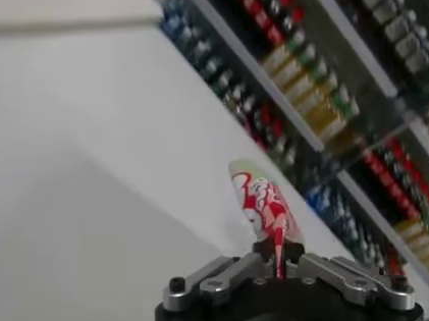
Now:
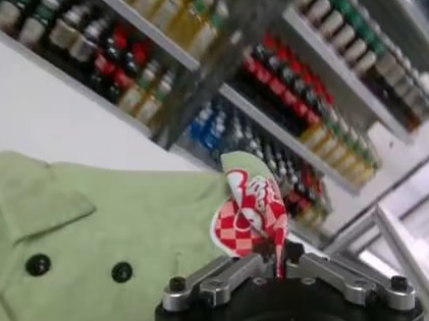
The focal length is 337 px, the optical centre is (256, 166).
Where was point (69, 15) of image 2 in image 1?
[234, 92]
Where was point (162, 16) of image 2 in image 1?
[305, 105]
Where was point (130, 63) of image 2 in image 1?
[268, 137]
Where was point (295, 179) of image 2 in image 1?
[381, 264]
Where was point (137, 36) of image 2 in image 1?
[275, 113]
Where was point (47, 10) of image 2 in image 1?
[219, 87]
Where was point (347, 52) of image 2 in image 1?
out of view
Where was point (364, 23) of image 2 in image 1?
out of view
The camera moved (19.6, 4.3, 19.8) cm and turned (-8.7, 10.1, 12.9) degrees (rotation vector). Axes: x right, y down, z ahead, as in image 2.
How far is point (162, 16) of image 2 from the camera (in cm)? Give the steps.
Same point in image 1: (305, 105)
Lens distortion: small
Corrected for the turn = (305, 105) rotated by (8.7, -10.1, -12.9) degrees = (225, 48)
Shift in x = 225 − 162 = 63 px
Pixels from centre = 225 − 256 = -31 px
Depth = (focal length × move right − pixels from centre × move ahead) / shift = (337 × 19.6 − (-31) × 19.8) / 63 = (6605.2 − (-613.8)) / 63 = 7219 / 63 = 114.6 cm
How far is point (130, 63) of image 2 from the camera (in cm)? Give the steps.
Same point in image 1: (268, 137)
Lens distortion: small
Corrected for the turn = (268, 137) rotated by (8.7, -10.1, -12.9) degrees = (195, 89)
Shift in x = 195 − 130 = 65 px
Pixels from centre = 195 − 256 = -61 px
Depth = (focal length × move right − pixels from centre × move ahead) / shift = (337 × 19.6 − (-61) × 19.8) / 65 = (6605.2 − (-1207.8)) / 65 = 7813 / 65 = 120.2 cm
